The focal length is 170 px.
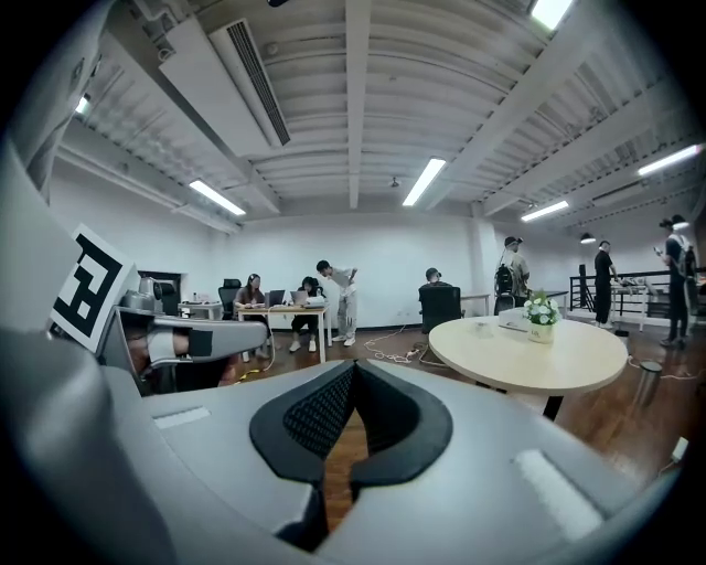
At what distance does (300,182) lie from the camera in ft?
9.298

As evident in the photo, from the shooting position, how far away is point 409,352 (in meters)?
2.155

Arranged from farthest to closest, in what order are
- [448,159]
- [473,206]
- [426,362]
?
[473,206]
[448,159]
[426,362]

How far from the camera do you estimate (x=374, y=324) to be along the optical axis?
3.472 m

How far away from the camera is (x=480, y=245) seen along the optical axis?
3.297 metres

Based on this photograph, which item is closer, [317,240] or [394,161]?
[394,161]

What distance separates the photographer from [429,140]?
1.797 metres

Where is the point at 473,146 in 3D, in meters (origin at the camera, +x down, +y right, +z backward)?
(-1.814, 1.636, -1.618)

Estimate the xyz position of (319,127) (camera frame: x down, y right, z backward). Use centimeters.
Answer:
(-189.0, -43.7, -163.3)

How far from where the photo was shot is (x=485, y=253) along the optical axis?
327.2 cm

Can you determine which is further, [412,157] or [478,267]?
[478,267]

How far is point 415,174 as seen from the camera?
2644 millimetres

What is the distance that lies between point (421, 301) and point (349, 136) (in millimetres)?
2115

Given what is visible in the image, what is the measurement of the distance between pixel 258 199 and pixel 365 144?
8.439 feet

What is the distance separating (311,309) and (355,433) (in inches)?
54.93

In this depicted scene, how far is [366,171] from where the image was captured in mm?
2585

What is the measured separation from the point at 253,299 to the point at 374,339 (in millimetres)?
2191
